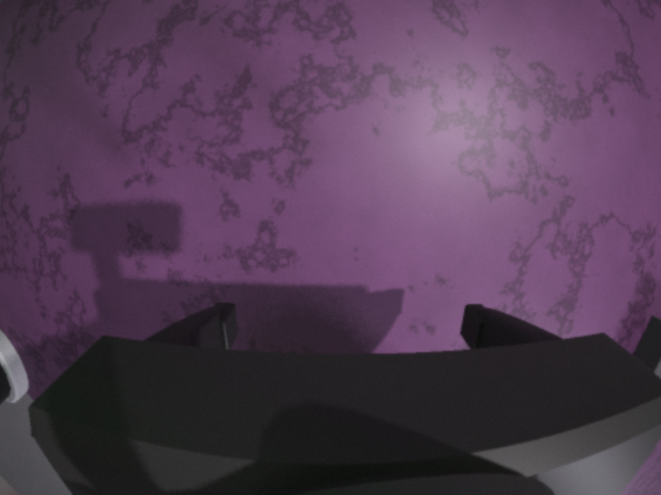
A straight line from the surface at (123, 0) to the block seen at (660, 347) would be 0.487 m long.
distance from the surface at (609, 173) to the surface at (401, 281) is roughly 0.168 m
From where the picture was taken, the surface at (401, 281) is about 0.190 m away.
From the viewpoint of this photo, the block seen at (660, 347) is 0.182 m away.
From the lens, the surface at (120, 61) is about 0.154 m away.
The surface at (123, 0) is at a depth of 0.143 m.
